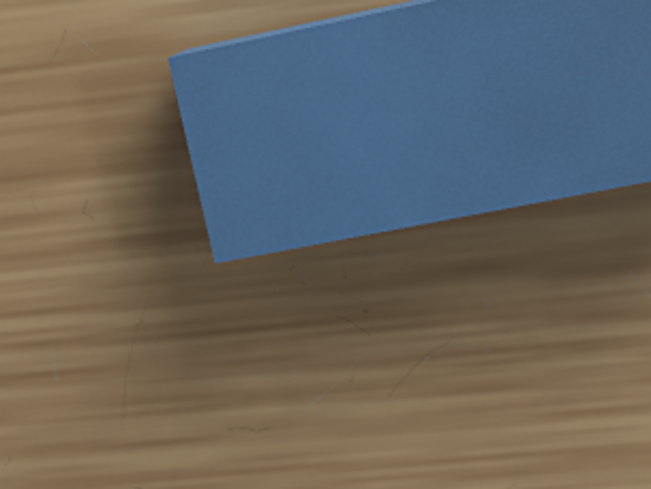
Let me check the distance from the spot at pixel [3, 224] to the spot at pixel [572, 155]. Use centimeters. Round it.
It's about 12 cm.
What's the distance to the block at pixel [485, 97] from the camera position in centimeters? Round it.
Estimated at 20 cm.
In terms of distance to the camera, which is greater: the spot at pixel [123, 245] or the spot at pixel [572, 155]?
My answer is the spot at pixel [123, 245].
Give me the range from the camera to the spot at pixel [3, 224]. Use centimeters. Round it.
Around 23 cm.
